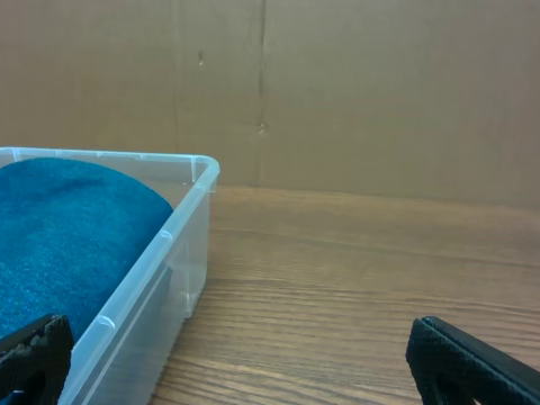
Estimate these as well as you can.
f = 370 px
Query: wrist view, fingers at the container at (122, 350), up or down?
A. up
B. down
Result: B
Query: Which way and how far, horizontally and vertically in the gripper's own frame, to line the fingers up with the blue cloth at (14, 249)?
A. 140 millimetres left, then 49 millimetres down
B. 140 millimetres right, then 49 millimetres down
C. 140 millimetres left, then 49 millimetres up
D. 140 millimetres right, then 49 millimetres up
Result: A
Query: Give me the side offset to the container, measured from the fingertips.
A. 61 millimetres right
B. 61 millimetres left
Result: B
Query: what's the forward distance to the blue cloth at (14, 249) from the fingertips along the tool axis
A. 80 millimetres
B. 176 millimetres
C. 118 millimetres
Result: C
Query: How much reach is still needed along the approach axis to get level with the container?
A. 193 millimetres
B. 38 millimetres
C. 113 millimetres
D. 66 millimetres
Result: D
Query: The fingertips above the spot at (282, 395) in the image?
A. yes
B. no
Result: A
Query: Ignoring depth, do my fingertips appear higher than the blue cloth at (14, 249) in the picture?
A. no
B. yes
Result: A
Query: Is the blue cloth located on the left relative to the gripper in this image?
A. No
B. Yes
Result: B
